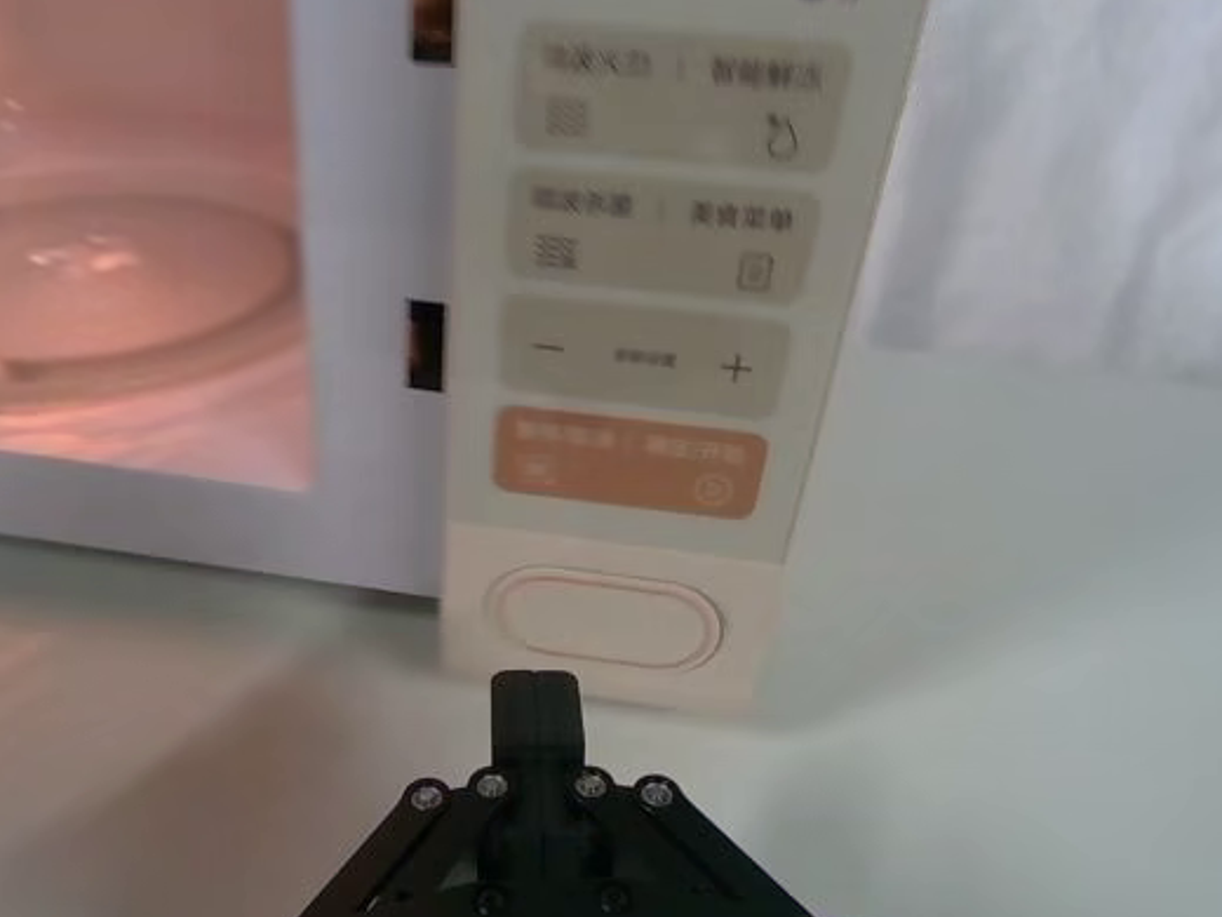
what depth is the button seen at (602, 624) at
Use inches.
About 9.0 inches
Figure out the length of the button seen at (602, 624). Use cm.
About 5.5 centimeters
